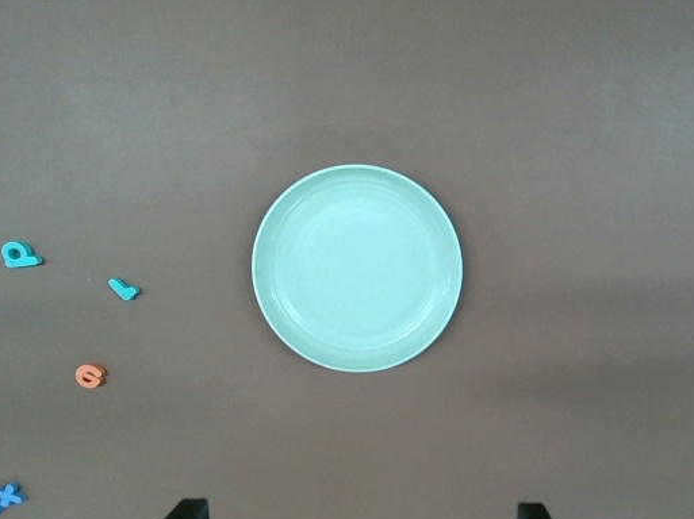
Could you tell me the width of the blue plate in m? Format: JSON
Answer: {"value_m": 0.198}
camera to the blue plate distance pls
(Unit: m) Format: JSON
Answer: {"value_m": 0.510}
